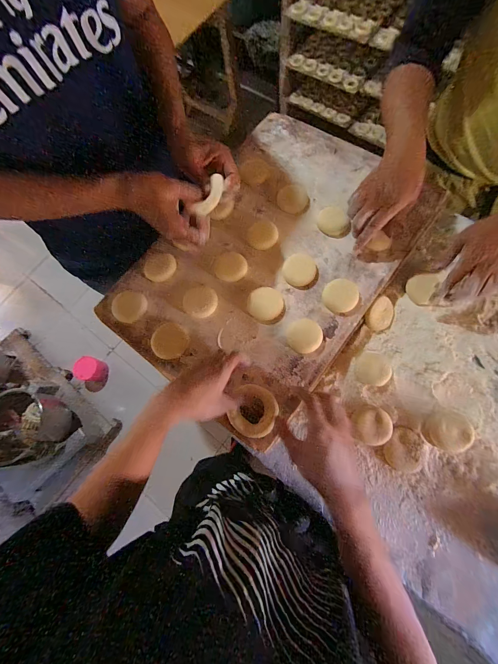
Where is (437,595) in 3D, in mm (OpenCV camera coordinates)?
(279, 389, 412)

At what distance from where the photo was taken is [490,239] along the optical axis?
434 mm

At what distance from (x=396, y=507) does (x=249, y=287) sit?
0.443 m

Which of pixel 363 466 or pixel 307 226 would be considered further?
pixel 307 226

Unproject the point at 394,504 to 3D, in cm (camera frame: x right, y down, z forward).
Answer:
(23.5, 27.9, 45.0)

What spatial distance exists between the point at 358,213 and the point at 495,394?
0.387m

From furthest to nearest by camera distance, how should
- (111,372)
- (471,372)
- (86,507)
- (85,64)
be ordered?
(111,372) → (471,372) → (85,64) → (86,507)

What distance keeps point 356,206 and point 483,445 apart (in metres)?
0.451

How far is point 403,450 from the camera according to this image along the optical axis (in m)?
0.461

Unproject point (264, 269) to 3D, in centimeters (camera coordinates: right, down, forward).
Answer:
(3.0, -12.0, 53.6)

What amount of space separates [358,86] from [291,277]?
1.460 meters

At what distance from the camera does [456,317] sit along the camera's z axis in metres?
0.516

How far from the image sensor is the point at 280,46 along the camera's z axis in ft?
4.543

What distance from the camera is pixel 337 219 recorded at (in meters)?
0.541

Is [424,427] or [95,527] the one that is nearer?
[95,527]

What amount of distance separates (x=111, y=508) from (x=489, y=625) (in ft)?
1.829

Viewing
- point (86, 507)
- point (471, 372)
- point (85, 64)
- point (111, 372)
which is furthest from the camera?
point (111, 372)

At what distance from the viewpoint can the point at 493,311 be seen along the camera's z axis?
51.3 cm

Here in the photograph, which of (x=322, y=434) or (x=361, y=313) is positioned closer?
(x=322, y=434)

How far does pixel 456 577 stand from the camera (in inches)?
16.44

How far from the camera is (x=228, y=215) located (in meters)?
0.566

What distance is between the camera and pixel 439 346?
1.638ft

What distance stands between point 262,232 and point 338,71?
1.383m
